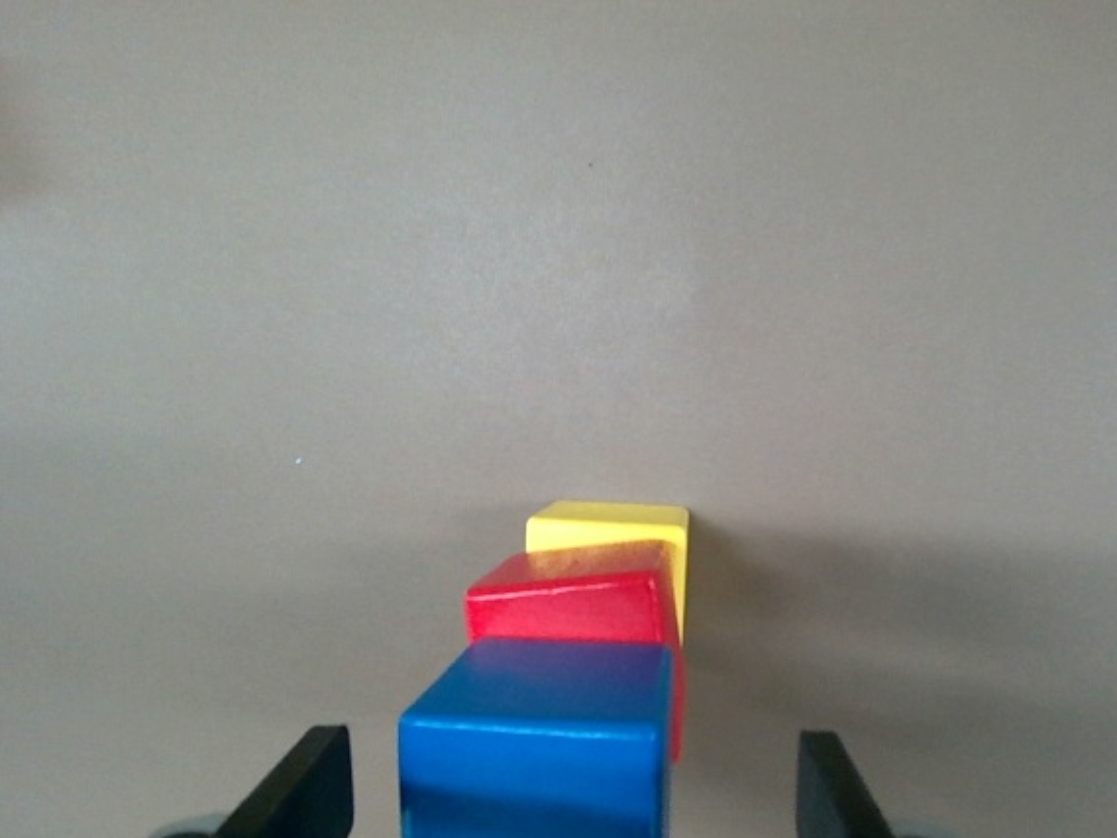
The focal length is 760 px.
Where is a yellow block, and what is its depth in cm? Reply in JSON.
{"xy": [570, 524], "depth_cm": 23.0}
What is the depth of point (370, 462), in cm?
28.6
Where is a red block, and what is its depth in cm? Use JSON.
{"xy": [585, 593], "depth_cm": 18.3}
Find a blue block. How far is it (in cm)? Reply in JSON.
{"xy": [534, 746], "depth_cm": 13.9}
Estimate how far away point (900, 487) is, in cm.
26.9
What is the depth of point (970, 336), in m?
0.263
